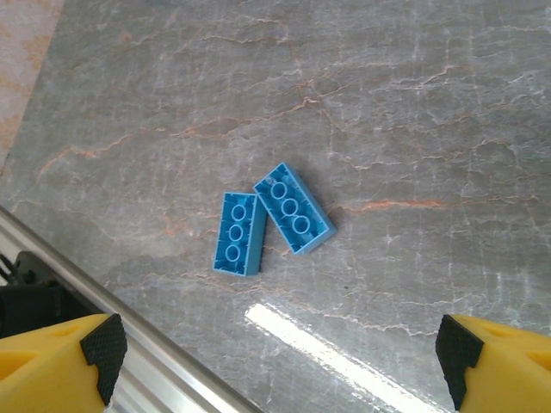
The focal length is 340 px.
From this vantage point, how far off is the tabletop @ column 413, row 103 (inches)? Approximately 9.5 inches
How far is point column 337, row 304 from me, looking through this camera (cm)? Approximately 24.4 centimetres
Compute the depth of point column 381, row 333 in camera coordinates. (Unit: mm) Approximately 227 millimetres
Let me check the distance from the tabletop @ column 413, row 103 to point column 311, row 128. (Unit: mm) Approximately 79 millimetres
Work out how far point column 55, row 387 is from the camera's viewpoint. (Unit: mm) Approximately 67 millimetres
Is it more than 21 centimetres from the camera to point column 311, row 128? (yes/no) Yes
